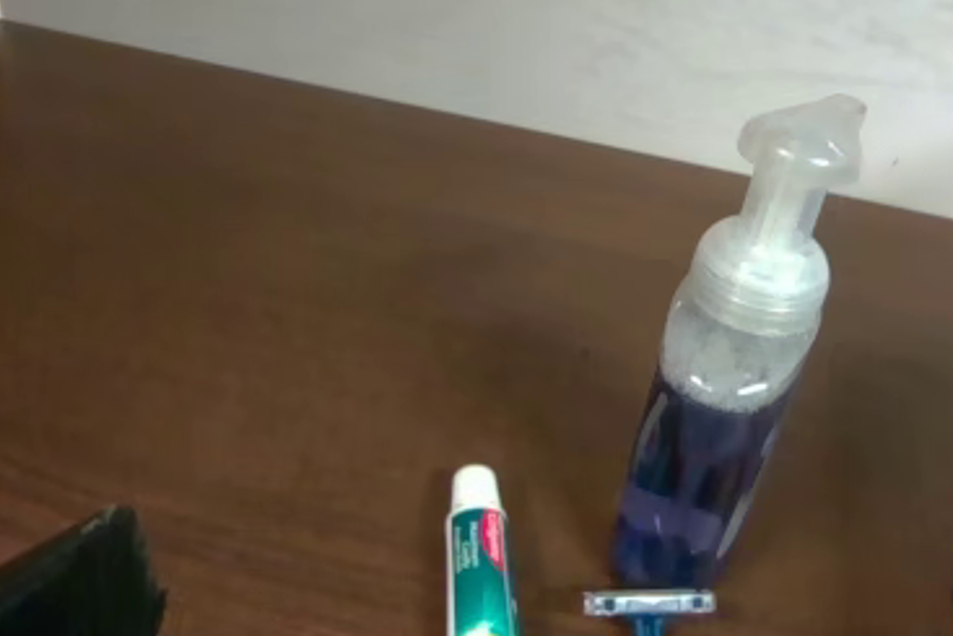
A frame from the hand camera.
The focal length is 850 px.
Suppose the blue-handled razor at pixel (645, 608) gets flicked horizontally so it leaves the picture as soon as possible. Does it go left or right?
right
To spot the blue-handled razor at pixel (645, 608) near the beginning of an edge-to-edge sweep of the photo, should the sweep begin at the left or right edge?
right
